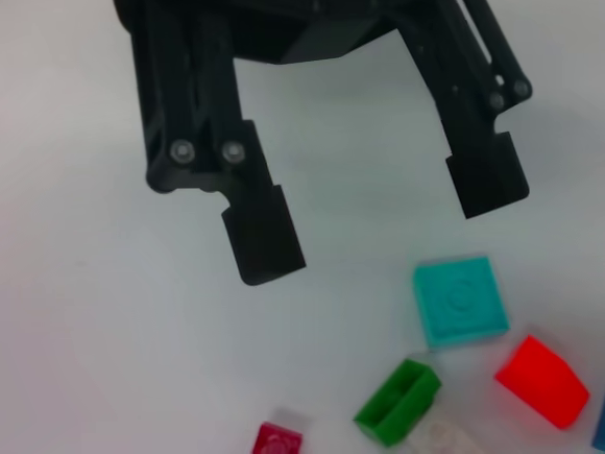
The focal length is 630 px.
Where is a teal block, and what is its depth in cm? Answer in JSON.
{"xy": [459, 301], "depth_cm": 25.1}
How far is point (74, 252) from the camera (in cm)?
26.2
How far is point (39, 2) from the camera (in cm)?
32.1
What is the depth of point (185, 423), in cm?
23.4
